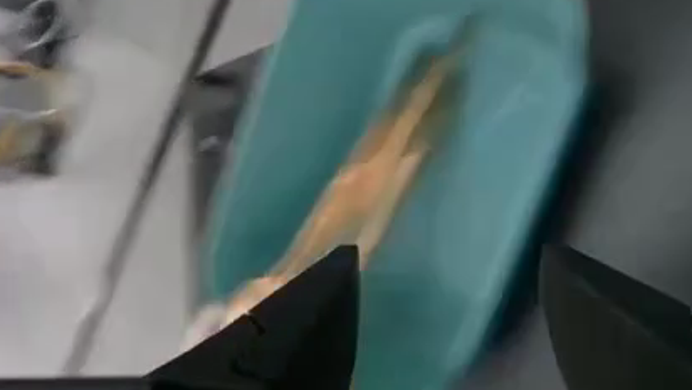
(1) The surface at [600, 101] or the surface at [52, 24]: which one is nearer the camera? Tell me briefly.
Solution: The surface at [600, 101], it seems.
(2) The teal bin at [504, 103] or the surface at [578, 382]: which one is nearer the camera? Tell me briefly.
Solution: The surface at [578, 382], it seems.
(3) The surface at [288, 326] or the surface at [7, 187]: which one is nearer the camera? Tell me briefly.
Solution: The surface at [288, 326], it seems.
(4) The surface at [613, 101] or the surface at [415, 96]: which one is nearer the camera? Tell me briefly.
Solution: The surface at [613, 101], it seems.
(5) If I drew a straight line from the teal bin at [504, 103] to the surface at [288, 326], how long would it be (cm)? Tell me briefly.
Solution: ~23.5 centimetres
